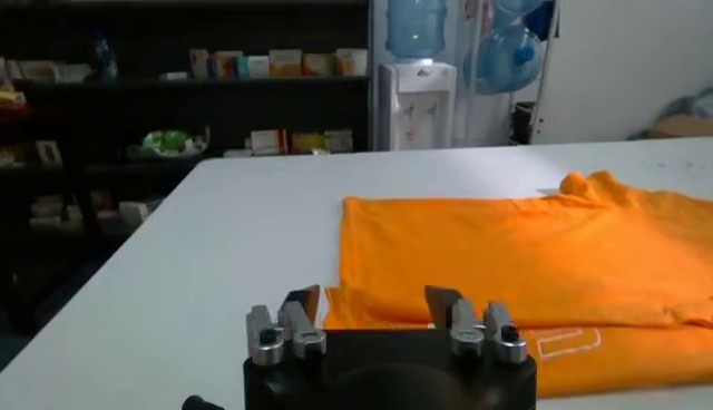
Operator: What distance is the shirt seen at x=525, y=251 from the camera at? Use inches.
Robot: roughly 16 in
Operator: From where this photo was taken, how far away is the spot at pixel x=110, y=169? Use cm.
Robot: roughly 171 cm
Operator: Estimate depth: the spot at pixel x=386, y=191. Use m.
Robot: roughly 0.58 m
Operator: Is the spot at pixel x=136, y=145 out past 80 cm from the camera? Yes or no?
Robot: yes
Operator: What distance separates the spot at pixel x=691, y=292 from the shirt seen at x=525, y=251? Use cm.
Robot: roughly 15 cm
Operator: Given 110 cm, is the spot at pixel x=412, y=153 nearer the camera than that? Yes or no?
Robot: yes
